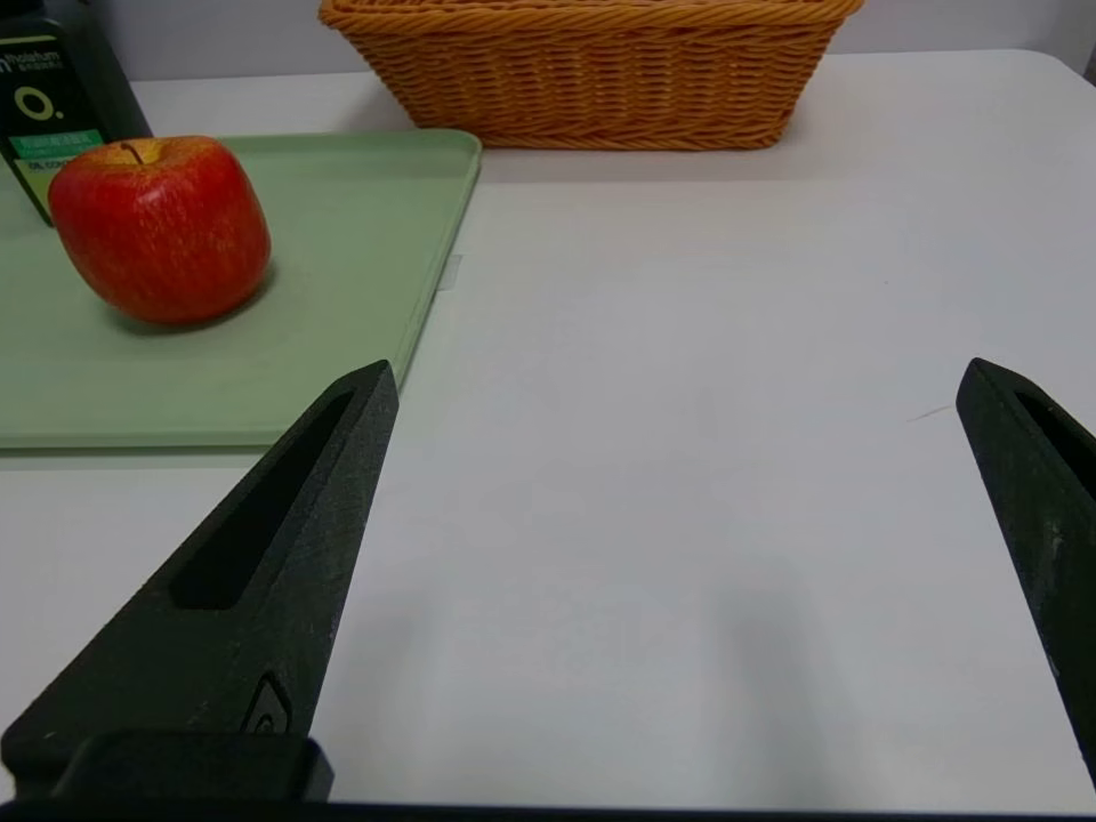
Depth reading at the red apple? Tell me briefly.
Roughly 28.4 cm from the viewpoint.

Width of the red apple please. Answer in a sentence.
I'd put it at 7.5 cm.

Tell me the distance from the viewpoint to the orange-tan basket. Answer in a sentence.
It's about 40.3 cm away.

